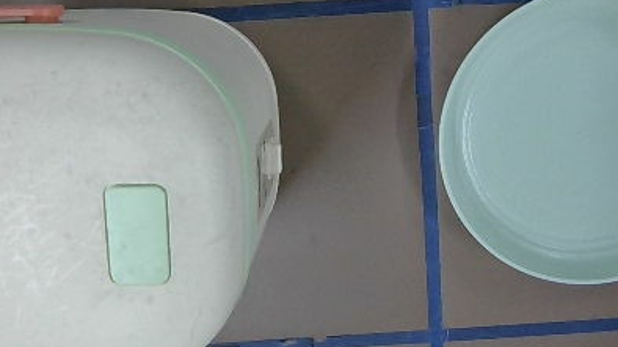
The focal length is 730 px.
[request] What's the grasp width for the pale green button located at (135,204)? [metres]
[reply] Close to 0.026 metres.
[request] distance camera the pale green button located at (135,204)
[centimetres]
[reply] It's roughly 30.6 centimetres from the lens.
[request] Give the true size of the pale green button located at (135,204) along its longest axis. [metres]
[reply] I'd say 0.046 metres.
